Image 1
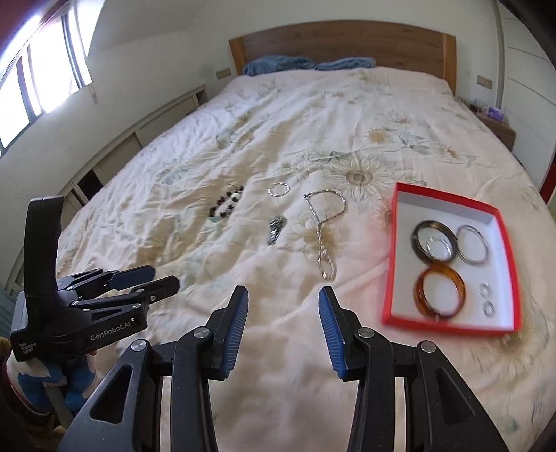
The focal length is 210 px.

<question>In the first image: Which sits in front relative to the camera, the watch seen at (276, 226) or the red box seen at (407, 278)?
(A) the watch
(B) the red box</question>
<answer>B</answer>
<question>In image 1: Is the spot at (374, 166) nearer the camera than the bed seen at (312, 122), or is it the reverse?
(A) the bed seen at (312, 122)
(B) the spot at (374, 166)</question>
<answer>B</answer>
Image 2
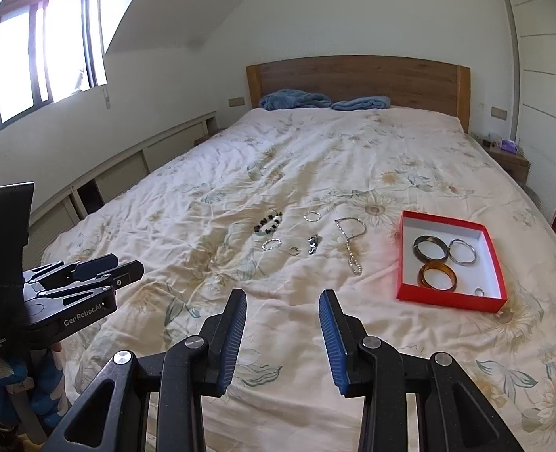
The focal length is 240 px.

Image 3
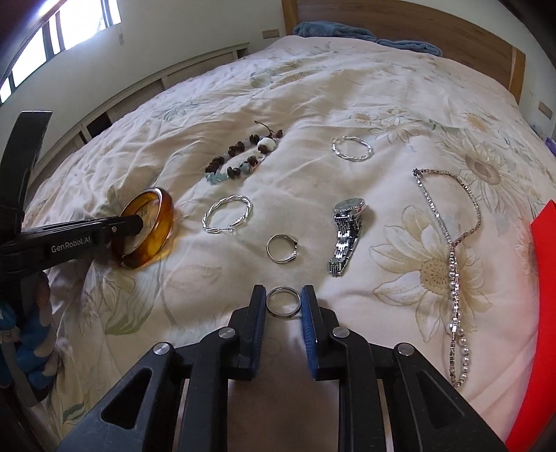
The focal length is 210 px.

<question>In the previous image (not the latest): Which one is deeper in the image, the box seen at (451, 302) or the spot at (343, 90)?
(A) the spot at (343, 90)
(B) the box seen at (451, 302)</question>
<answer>A</answer>
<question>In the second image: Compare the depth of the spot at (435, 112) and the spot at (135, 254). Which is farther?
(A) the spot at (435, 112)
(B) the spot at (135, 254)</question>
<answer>A</answer>
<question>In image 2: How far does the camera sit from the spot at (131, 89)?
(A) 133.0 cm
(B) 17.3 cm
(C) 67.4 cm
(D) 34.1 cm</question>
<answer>A</answer>
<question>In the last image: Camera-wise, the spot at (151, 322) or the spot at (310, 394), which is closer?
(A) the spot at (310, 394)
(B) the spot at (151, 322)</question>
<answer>A</answer>
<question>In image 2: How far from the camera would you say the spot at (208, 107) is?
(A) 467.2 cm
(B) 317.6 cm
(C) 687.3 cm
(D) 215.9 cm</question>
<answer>D</answer>
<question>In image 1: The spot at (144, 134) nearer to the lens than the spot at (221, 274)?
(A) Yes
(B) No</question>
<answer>B</answer>
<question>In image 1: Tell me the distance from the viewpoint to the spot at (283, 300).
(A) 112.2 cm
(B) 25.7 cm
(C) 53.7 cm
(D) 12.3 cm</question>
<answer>B</answer>
